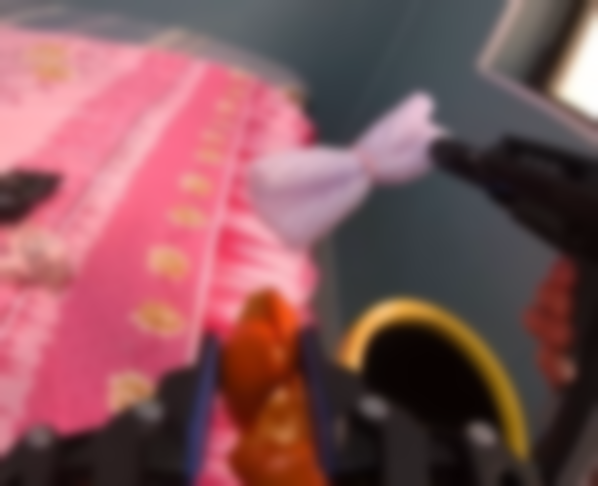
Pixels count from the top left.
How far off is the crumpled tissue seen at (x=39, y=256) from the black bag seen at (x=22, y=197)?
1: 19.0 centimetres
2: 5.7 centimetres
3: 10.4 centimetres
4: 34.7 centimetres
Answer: 3
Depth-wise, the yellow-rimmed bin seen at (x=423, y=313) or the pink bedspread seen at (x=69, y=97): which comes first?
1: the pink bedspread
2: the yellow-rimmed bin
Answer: 2
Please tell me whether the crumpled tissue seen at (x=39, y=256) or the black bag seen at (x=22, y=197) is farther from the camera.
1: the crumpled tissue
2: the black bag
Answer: 2
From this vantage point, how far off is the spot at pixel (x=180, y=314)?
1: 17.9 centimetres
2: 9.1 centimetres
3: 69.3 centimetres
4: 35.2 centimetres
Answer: 4
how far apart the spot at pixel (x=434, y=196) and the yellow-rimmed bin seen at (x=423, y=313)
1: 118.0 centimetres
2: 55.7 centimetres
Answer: 2
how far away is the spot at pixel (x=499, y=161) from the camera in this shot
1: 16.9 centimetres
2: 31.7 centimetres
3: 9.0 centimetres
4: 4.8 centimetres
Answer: 1
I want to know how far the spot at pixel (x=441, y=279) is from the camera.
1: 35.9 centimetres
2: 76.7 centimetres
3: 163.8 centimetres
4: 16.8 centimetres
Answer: 2
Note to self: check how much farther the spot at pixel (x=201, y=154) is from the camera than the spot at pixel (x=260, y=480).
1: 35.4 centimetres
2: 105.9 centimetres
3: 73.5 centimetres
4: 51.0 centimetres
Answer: 4
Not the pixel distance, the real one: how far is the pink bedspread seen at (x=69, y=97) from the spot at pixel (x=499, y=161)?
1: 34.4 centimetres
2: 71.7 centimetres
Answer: 2
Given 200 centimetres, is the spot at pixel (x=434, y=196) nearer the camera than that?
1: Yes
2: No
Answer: 1
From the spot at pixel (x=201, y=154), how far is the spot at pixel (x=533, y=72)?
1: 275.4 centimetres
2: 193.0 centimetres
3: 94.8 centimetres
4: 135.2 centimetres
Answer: 3
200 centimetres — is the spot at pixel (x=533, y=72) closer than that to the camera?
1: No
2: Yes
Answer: 2
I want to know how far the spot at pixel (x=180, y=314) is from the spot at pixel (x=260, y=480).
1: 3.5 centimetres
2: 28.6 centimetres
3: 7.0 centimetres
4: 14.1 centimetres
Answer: 2
